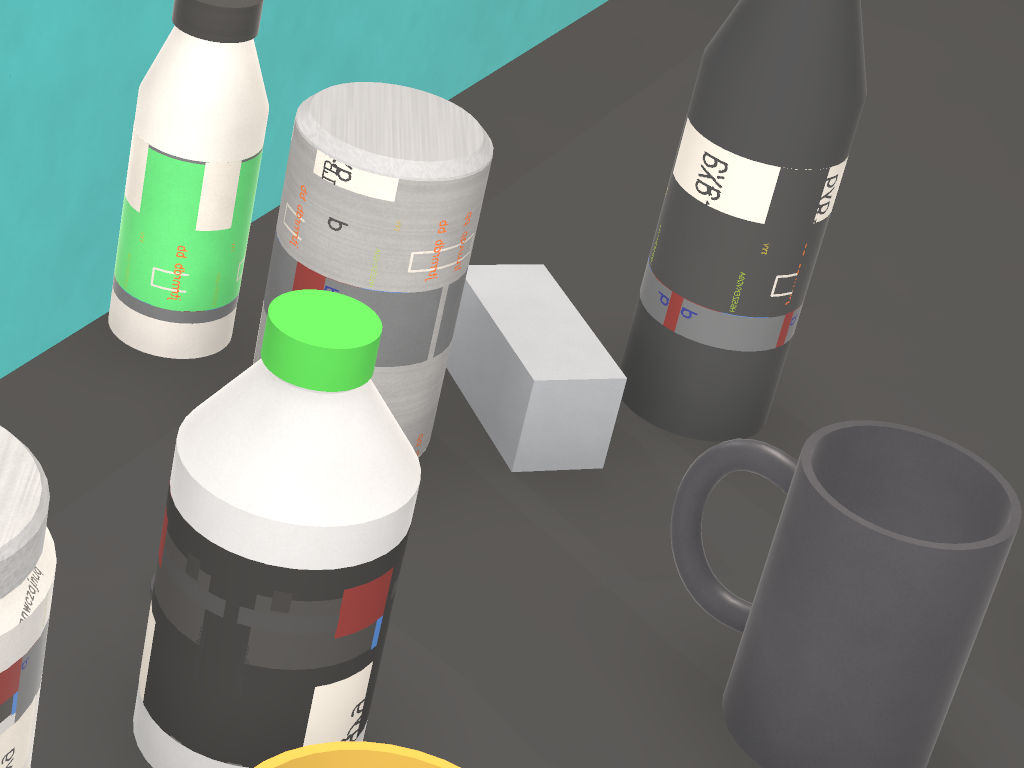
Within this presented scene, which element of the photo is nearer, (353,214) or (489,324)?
(353,214)

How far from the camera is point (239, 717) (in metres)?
0.621

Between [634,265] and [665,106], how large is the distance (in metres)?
0.179

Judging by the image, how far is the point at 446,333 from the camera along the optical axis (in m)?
0.777

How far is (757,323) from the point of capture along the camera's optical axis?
836mm

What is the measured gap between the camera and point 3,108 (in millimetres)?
1186

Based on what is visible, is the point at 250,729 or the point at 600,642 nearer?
the point at 250,729

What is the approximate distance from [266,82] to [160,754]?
0.867m

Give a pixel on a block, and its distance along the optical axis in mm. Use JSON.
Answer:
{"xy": [534, 370], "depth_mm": 801}

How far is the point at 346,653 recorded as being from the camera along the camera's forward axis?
62.0cm

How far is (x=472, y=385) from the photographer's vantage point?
0.845 m

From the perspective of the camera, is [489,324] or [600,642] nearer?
[600,642]

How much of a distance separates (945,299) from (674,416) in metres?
0.204

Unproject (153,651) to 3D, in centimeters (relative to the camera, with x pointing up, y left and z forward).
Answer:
(-7.4, 9.9, 63.3)

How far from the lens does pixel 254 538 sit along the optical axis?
0.592m

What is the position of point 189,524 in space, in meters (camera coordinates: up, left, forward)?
(-0.037, 0.085, 0.604)

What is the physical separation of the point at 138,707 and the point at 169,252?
213mm

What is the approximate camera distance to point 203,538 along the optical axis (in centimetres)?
60.0
